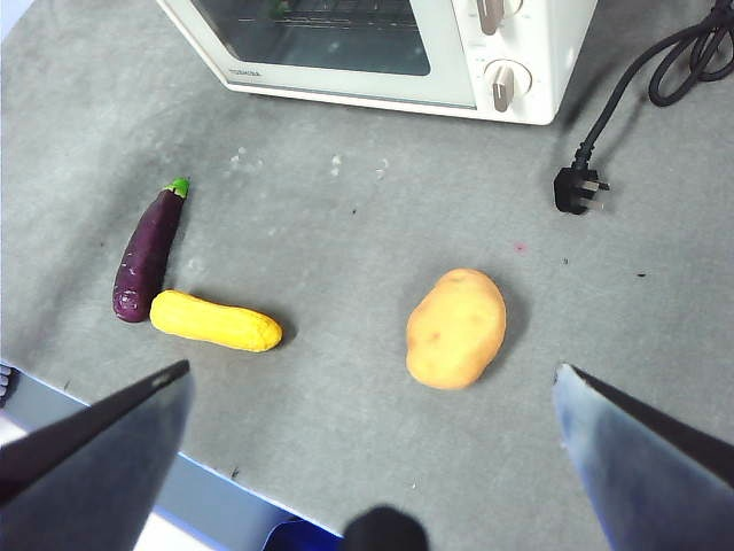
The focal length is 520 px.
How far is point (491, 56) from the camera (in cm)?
38.2
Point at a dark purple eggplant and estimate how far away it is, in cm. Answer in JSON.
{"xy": [147, 254], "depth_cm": 51.2}
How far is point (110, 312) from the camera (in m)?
0.536
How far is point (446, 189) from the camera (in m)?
0.470
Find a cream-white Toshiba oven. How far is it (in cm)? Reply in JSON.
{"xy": [390, 47], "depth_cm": 42.4}
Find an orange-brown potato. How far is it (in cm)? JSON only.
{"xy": [458, 327], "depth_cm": 35.3}
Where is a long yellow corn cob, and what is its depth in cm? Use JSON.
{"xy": [216, 320], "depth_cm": 44.4}
